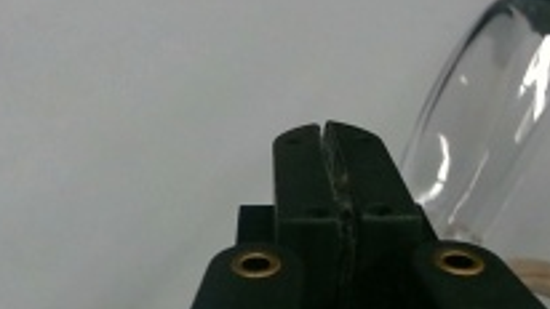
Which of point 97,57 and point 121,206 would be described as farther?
point 97,57

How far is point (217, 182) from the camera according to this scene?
0.29m

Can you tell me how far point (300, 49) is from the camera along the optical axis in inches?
14.90

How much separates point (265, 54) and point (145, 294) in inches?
7.01

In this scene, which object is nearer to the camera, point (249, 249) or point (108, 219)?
point (249, 249)

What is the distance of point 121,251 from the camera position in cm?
25.7

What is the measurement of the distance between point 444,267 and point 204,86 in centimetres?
27.3

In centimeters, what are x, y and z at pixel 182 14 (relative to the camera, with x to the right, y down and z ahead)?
(-5.8, -8.8, 37.1)

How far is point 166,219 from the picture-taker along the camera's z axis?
27.4cm

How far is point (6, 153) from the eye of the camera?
276 mm

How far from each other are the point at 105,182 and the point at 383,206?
214 mm

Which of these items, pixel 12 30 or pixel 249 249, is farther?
pixel 12 30

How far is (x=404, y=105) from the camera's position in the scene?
36.8 cm

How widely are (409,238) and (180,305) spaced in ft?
0.60

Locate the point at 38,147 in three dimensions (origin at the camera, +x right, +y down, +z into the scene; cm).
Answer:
(-11.4, -0.3, 28.1)

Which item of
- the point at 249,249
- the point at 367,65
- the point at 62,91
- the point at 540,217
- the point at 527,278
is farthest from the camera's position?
the point at 367,65

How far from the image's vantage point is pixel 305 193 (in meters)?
0.09

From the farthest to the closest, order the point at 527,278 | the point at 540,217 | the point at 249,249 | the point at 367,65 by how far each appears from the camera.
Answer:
the point at 367,65, the point at 540,217, the point at 527,278, the point at 249,249

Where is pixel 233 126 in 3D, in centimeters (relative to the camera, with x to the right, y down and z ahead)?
(-2.3, -1.5, 32.2)

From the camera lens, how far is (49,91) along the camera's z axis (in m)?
0.30

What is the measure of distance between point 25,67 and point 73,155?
0.07 metres

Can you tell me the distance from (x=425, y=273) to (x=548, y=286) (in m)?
0.14

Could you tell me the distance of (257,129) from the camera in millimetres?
325
